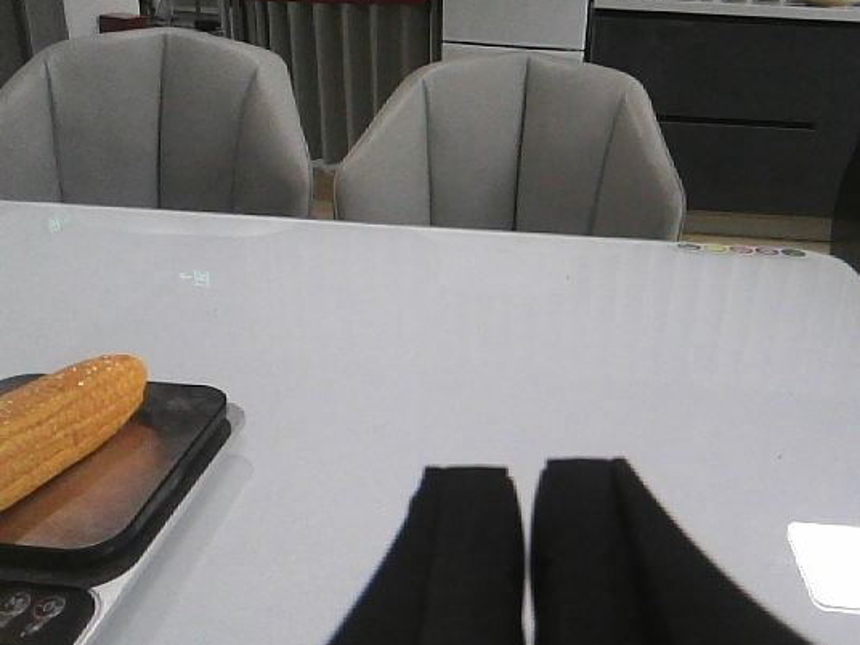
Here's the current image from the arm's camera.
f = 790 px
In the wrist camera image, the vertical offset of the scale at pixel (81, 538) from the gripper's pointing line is 0.140m down.
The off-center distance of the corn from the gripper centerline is 0.211m to the left.
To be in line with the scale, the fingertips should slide 0.185m to the left.
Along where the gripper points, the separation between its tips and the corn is 0.224m.
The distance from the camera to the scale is 0.337m.
